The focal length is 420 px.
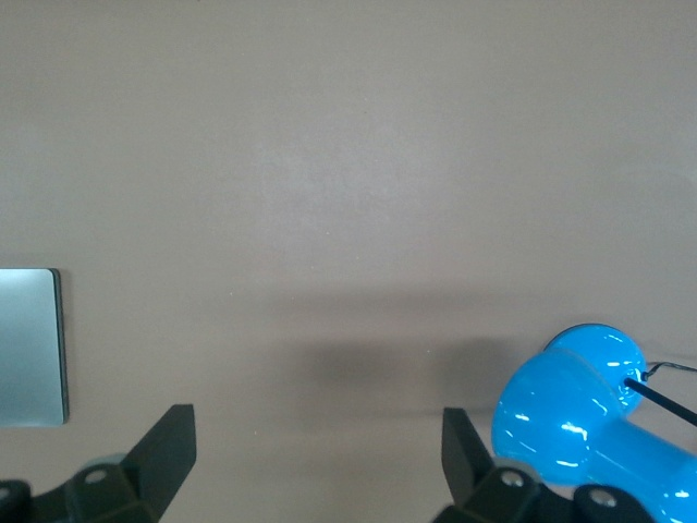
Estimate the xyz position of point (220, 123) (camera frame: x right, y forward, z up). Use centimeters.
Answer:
(-16.5, 53.0, 17.6)

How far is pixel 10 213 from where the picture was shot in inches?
21.38

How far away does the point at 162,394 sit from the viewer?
562mm

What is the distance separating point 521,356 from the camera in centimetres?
55.3

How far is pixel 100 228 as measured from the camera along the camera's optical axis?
1.783ft

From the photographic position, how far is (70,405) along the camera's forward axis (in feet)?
1.850

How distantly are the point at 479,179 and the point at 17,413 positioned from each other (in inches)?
26.84

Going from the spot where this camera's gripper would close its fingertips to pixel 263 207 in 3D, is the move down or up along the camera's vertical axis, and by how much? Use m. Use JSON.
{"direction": "up", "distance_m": 0.131}

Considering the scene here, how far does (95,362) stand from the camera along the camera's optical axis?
559 millimetres

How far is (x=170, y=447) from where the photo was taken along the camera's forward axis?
12.8 cm

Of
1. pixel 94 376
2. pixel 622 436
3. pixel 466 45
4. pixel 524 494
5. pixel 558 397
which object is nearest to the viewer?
pixel 524 494

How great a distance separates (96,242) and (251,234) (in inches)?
8.02

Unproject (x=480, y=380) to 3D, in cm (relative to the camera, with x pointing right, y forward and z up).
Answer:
(17.1, 55.6, -15.6)

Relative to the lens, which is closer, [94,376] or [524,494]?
[524,494]

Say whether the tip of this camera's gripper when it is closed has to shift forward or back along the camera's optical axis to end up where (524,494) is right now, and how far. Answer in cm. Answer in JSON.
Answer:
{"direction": "back", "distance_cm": 6.6}

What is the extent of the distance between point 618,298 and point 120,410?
677mm

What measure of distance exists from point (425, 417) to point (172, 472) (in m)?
0.479

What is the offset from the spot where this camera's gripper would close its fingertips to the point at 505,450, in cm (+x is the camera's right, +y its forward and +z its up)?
(13.7, 17.7, -9.3)

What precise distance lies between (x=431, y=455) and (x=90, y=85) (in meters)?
0.654

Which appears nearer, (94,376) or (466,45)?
(466,45)

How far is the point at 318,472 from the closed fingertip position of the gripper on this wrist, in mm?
464

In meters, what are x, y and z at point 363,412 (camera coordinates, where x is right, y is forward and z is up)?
(0.016, 0.561, -0.199)

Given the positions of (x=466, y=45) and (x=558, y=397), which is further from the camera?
(x=466, y=45)

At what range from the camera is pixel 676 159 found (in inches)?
20.78

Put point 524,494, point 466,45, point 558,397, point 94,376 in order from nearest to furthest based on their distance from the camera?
point 524,494 < point 558,397 < point 466,45 < point 94,376

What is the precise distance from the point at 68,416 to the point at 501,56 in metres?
0.735

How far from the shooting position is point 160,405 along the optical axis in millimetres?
563
